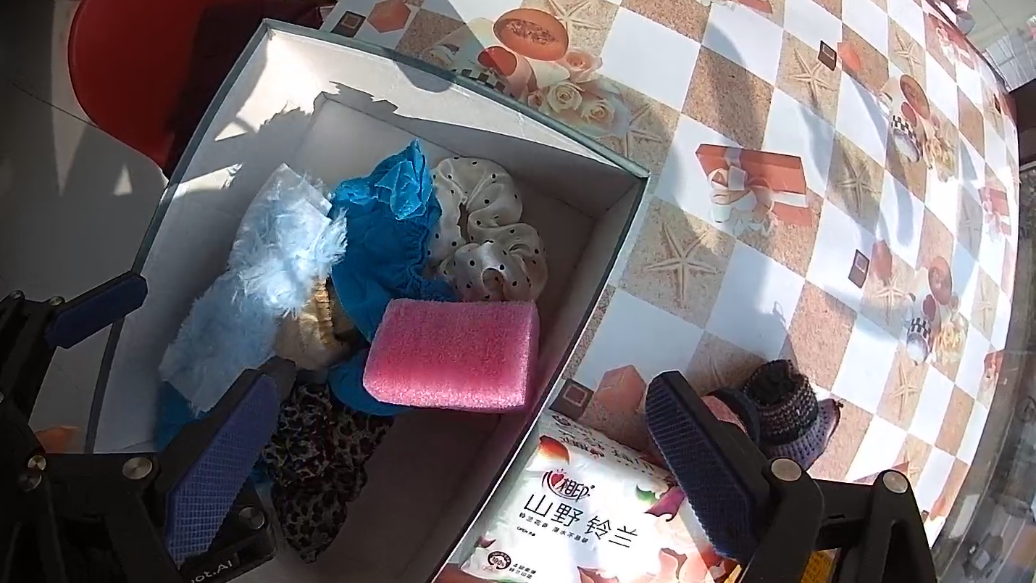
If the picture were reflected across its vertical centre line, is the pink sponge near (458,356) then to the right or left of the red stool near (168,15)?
left
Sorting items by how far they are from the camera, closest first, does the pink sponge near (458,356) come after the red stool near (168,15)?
no
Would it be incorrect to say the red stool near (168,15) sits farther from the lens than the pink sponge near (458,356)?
no
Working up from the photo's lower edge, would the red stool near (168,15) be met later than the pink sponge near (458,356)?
yes
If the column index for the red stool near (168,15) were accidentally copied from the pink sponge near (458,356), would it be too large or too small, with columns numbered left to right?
too large
